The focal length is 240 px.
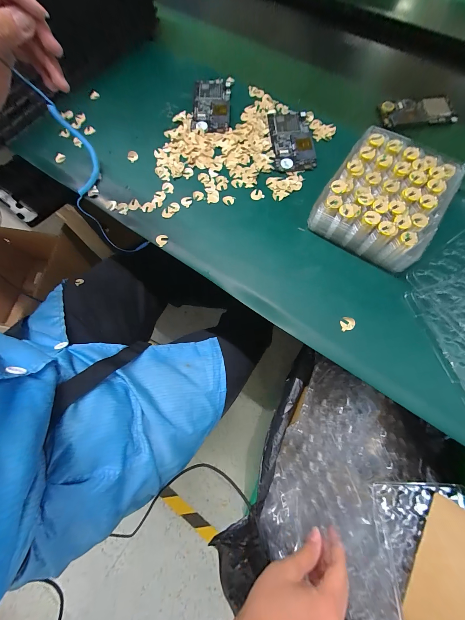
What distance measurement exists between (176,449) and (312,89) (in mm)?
679

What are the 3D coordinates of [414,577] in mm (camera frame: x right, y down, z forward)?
(245, 361, 322)

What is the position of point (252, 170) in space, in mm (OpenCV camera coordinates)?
(30, -214, 365)

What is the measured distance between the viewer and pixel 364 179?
30.8 centimetres

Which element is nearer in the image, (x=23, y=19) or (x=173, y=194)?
(x=23, y=19)

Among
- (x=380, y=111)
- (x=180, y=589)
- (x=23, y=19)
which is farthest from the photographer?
(x=180, y=589)

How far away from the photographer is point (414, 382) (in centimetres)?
27.8

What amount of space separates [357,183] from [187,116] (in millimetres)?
280

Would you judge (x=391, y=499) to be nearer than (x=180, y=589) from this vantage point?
Yes

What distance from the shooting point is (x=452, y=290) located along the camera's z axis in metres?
0.296

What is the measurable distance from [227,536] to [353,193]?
20.17 inches

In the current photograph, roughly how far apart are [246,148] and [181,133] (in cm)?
10.7

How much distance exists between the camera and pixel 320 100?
43.3 centimetres

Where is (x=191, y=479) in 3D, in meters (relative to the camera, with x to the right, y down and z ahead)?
(-0.154, 0.636, 0.894)

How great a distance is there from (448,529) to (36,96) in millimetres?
863

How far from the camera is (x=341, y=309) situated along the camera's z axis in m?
0.312

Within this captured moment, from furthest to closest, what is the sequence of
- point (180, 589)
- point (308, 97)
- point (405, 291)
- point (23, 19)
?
1. point (180, 589)
2. point (308, 97)
3. point (405, 291)
4. point (23, 19)

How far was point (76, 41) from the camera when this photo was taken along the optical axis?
332 mm

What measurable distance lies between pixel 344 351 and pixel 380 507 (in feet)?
0.837

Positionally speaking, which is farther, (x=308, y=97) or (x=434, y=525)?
(x=308, y=97)

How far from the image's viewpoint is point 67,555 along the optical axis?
0.329m

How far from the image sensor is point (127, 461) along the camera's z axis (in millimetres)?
351

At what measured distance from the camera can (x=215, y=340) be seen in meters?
0.501
